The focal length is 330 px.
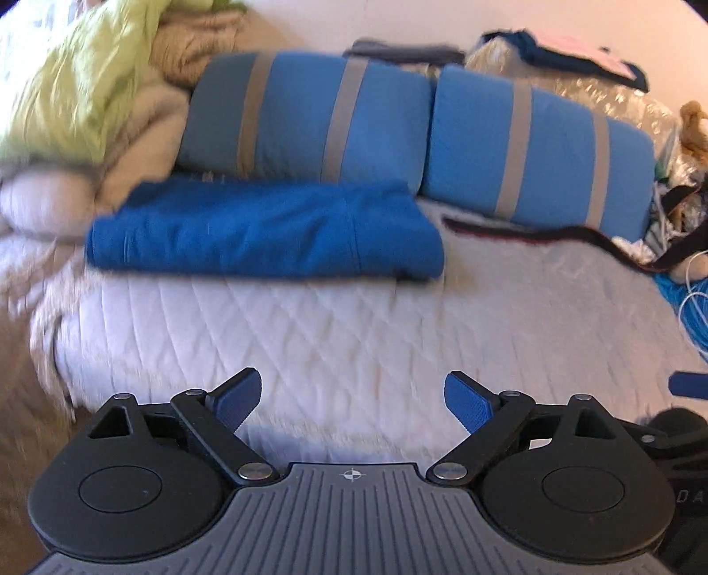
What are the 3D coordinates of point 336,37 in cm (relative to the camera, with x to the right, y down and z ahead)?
(-3.8, -82.2, 79.5)

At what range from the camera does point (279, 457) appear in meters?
0.275

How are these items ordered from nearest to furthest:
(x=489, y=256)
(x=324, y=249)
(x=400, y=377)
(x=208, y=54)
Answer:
(x=400, y=377) < (x=324, y=249) < (x=489, y=256) < (x=208, y=54)

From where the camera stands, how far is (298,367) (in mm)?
332

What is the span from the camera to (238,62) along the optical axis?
0.626 meters

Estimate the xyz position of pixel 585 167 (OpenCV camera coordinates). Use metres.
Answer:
(0.510, -0.288, 0.539)

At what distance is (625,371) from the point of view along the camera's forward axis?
0.318 metres

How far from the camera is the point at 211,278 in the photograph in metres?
0.430

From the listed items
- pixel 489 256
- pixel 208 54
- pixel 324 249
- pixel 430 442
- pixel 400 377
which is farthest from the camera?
pixel 208 54

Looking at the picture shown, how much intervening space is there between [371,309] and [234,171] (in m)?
0.523

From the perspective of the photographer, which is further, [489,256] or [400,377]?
[489,256]

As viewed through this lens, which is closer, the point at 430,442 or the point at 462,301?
the point at 430,442

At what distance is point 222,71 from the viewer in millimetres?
635

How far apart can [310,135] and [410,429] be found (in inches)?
24.47

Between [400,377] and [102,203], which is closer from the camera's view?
[400,377]

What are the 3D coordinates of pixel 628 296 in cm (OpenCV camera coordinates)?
(51.4, -0.9, 45.1)

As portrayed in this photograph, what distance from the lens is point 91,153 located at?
1.285 feet

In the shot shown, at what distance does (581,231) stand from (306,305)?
0.593 m

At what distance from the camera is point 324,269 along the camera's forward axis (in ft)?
1.418

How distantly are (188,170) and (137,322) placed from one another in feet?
1.716

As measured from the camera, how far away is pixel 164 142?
600mm

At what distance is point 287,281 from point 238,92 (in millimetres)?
540

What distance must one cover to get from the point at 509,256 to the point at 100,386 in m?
0.677
